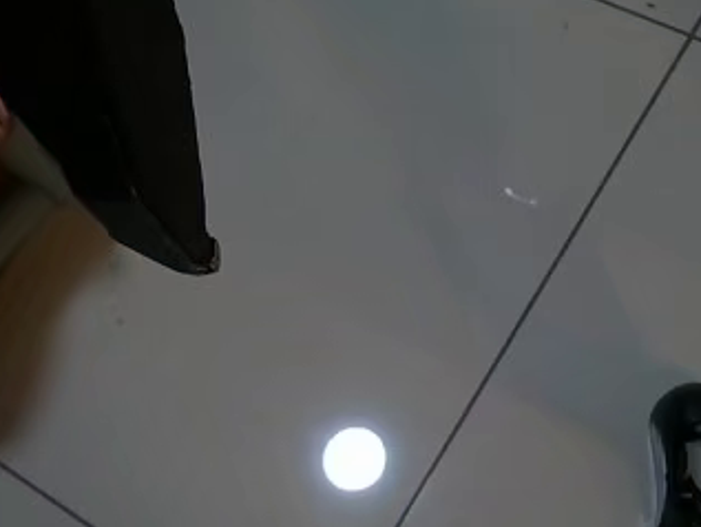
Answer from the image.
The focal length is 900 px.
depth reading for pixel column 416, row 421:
60.9 centimeters.
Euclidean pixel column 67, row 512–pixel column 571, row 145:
44.7 centimeters.
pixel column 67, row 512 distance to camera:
63.1 centimeters.
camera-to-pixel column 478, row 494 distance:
59.6 centimeters.
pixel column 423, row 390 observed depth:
61.3 centimeters.
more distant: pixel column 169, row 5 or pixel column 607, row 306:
Pixel column 607, row 306.
